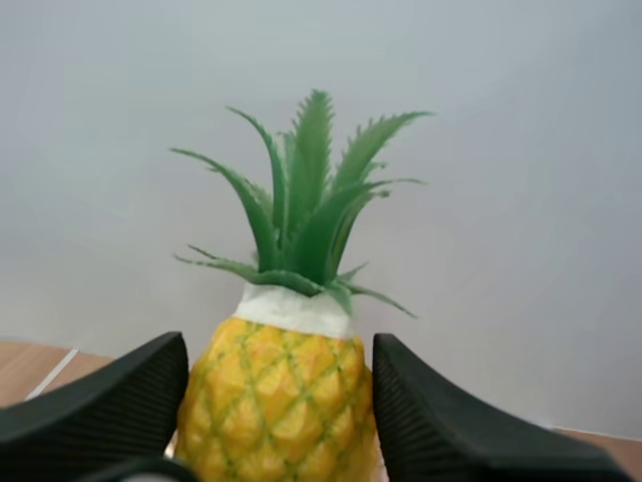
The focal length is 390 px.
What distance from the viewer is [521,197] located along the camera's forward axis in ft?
0.907

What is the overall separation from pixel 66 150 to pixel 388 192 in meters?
0.285

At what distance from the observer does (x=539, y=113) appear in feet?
0.795

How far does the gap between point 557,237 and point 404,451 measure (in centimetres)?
26.5

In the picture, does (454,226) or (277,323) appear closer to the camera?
(277,323)

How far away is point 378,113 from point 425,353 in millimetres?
248

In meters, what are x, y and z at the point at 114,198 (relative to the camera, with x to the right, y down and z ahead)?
(-0.196, -0.044, 0.364)

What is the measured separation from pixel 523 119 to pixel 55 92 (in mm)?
352

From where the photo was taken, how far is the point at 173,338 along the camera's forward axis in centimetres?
11.1

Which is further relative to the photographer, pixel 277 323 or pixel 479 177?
pixel 479 177

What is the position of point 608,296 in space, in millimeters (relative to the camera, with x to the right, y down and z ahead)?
(229, 42, 309)

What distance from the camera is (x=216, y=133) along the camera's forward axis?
0.983ft

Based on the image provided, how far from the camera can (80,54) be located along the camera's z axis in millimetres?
286

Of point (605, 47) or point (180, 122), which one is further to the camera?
point (180, 122)

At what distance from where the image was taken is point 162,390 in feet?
0.336

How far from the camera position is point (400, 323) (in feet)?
1.239

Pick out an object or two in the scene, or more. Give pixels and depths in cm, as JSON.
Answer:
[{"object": "pineapple", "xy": [280, 402], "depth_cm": 9.2}]

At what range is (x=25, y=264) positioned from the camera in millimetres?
462
